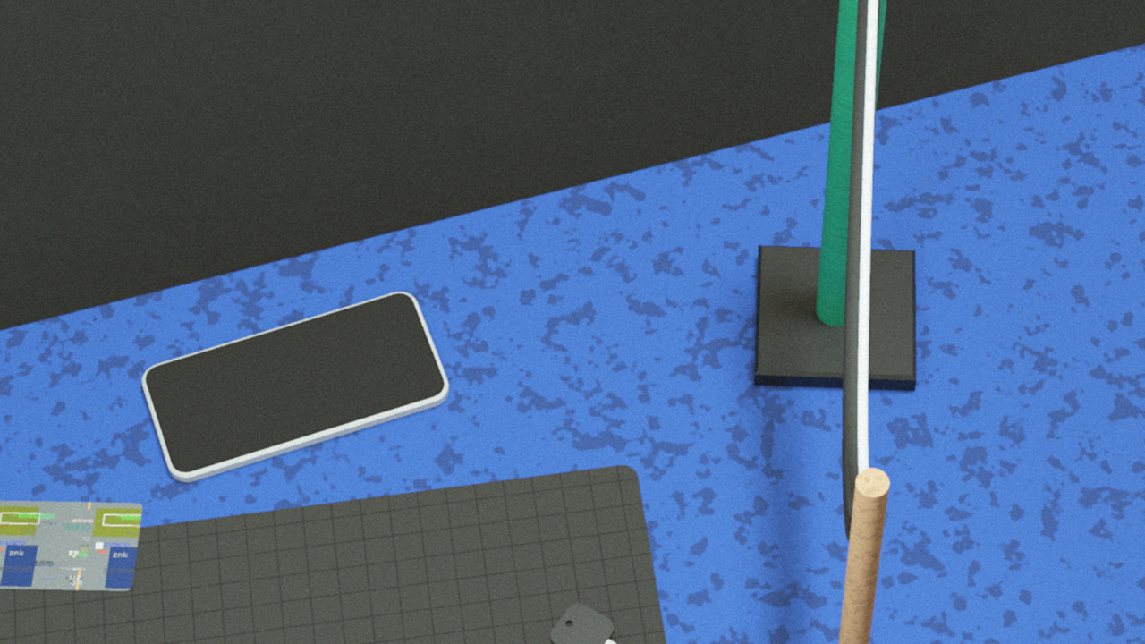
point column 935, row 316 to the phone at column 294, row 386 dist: 0.4m
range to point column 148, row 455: 1.6m
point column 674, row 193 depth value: 1.7m
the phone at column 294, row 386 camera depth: 1.6m
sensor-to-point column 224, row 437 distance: 1.6m
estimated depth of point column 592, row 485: 1.6m
